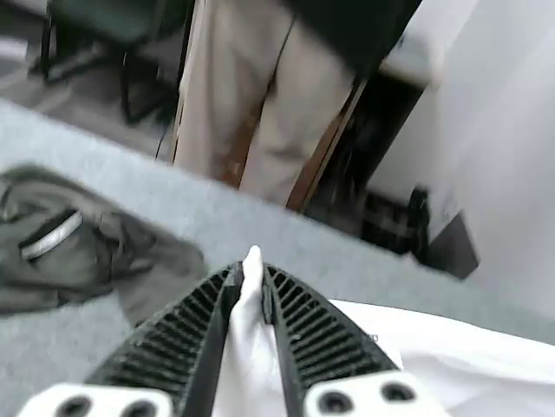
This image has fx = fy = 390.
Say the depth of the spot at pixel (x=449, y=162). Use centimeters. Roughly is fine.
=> 130 cm.
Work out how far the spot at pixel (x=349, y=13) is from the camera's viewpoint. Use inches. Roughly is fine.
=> 24 in.
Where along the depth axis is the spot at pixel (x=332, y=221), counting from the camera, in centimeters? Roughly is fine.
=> 155 cm.
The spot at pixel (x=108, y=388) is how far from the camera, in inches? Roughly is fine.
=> 3 in.
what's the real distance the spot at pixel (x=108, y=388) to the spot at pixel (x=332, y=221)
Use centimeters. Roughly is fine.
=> 151 cm.
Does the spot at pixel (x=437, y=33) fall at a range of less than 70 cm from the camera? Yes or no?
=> No.
